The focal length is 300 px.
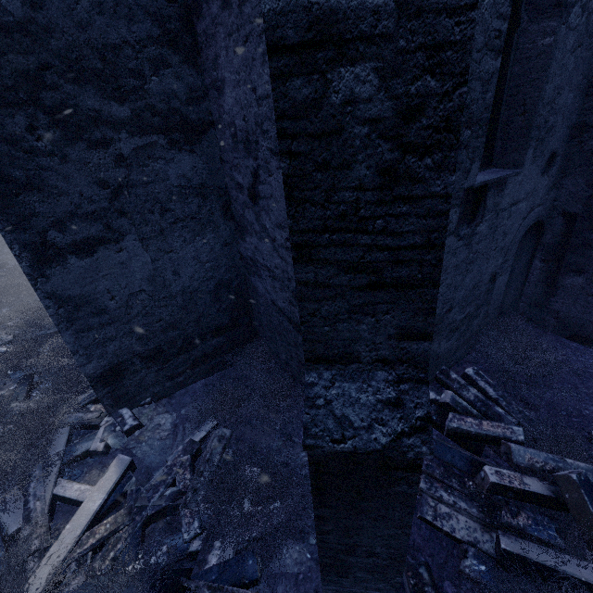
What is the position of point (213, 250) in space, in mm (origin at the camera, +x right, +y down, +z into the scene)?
(-1186, -656, 4242)

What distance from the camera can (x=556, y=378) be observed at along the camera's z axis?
14.2ft

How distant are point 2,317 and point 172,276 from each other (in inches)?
238

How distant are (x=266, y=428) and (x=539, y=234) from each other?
516 cm

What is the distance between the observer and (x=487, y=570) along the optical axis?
2506mm

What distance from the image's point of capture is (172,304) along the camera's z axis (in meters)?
4.18

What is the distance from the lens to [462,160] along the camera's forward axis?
9.46ft

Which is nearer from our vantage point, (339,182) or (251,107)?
(339,182)

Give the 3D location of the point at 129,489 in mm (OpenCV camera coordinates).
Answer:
(-1883, 2175, 3338)

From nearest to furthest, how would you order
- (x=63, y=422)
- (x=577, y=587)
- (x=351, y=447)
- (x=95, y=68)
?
(x=351, y=447)
(x=577, y=587)
(x=95, y=68)
(x=63, y=422)

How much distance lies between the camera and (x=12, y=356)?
5262 mm

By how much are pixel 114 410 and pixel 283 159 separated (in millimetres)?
4589

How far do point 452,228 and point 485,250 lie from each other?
102 cm

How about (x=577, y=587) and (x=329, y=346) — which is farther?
(x=577, y=587)

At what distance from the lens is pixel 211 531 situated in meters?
2.87

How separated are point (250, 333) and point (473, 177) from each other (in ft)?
12.5

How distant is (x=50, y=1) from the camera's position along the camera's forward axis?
8.61 feet

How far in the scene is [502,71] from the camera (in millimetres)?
3256

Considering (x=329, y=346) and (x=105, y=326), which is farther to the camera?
(x=105, y=326)

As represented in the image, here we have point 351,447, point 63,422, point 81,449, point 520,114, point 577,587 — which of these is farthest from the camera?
point 63,422

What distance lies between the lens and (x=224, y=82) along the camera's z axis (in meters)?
3.11

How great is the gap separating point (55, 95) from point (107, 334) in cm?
261

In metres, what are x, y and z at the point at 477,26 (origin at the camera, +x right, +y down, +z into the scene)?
(1.44, -2.14, 2.35)
